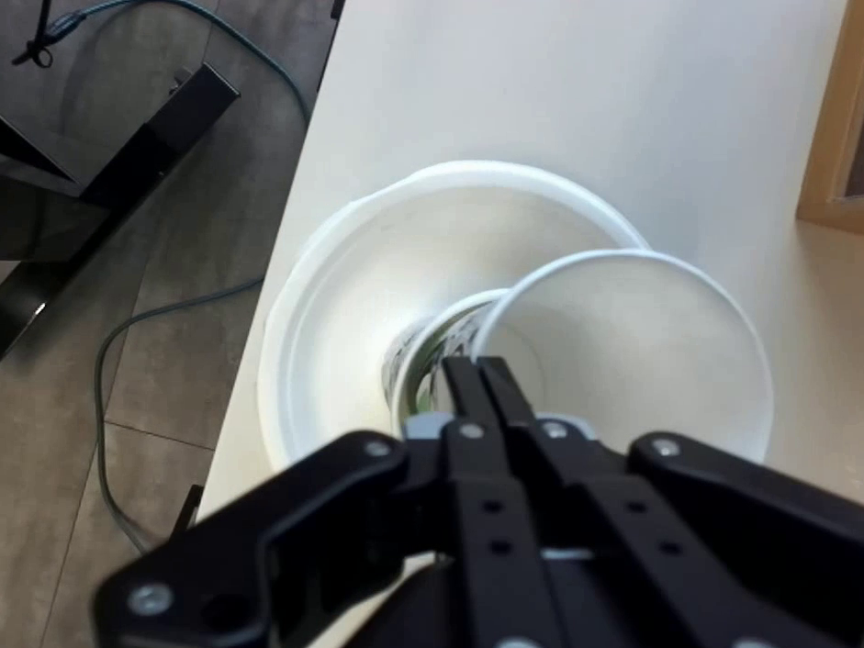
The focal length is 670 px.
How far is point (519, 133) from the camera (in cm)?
34.9
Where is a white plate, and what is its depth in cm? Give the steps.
Pixel: (457, 230)
Opposite edges: (258, 398), (563, 178)
Size in the image = √((563 - 258)² + (398 - 178)²) = 376 px
True size ≈ 18.9 cm
Depth = focal length × true size / size in the image = 670 × 18.9 / 376 = 33.7 cm
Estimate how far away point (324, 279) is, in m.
0.34
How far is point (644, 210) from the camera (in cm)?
35.9
